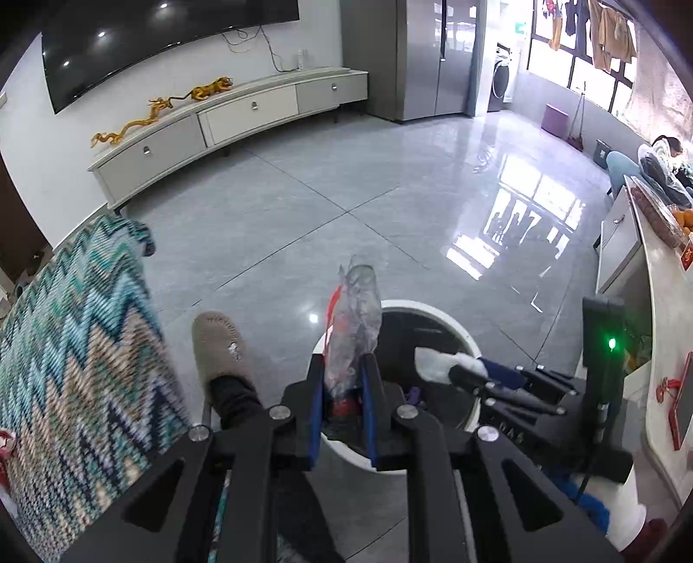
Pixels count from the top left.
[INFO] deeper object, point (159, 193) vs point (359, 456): point (159, 193)
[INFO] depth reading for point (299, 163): 1222 millimetres
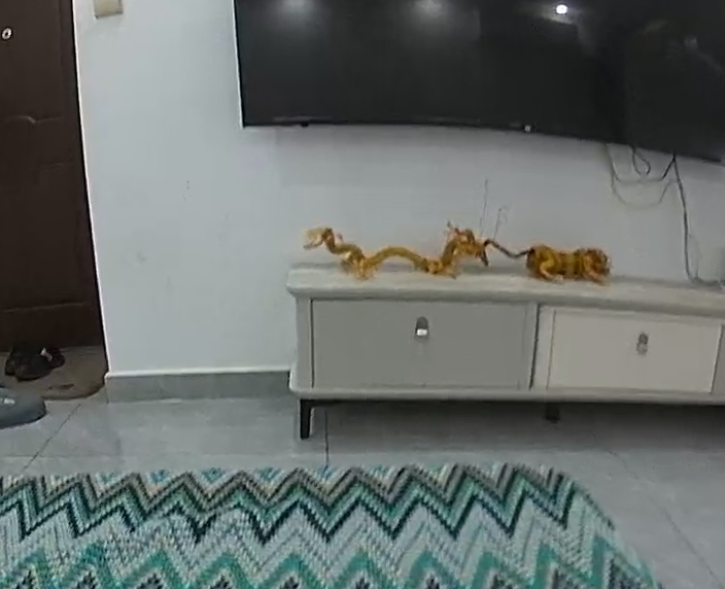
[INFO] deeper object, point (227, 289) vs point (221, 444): point (227, 289)
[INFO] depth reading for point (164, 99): 1717 millimetres
